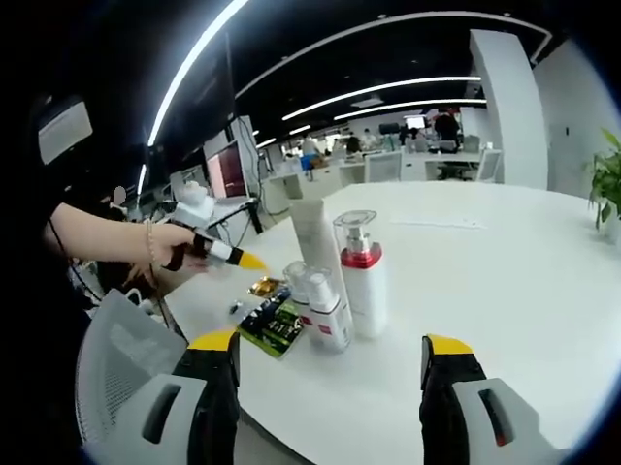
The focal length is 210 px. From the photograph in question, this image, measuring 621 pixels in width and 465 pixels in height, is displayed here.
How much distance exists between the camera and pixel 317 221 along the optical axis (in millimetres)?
215

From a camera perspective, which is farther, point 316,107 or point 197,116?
point 316,107

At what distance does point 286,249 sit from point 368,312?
0.394 metres

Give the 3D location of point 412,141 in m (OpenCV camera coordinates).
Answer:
(1.632, -1.786, 3.119)

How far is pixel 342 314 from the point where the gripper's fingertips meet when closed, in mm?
101

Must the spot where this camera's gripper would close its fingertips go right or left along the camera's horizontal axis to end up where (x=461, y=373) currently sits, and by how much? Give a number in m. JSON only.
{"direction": "right", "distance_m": 0.047}

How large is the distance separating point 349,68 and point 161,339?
14.539 ft

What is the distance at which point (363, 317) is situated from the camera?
22.9 cm

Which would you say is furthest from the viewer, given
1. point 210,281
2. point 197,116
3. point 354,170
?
point 354,170

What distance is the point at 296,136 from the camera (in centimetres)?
499.9

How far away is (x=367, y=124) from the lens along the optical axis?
490.9cm

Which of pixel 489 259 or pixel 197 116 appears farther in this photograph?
pixel 197 116

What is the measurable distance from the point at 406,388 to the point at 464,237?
388 millimetres

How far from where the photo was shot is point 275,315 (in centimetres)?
32.8

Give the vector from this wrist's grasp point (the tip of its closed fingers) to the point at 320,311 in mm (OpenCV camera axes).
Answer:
(-13, 20, 80)

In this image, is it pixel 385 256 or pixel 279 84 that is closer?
pixel 385 256

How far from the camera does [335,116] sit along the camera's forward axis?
4.912 meters

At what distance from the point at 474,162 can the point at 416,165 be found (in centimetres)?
74.4

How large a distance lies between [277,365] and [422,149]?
386.1 centimetres

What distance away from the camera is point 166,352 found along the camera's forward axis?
0.224 metres

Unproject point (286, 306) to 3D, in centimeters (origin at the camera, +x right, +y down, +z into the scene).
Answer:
(-6.3, 11.7, 34.3)

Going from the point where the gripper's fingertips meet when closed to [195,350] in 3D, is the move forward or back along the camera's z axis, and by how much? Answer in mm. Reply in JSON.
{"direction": "back", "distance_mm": 55}

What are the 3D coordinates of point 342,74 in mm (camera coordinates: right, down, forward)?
(391, -3354, 3073)

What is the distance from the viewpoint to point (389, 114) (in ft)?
15.046

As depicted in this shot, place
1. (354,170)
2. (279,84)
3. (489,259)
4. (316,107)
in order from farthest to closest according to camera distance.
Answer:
(316,107)
(279,84)
(354,170)
(489,259)

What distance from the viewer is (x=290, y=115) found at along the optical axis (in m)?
4.686

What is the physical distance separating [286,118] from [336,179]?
3421 millimetres
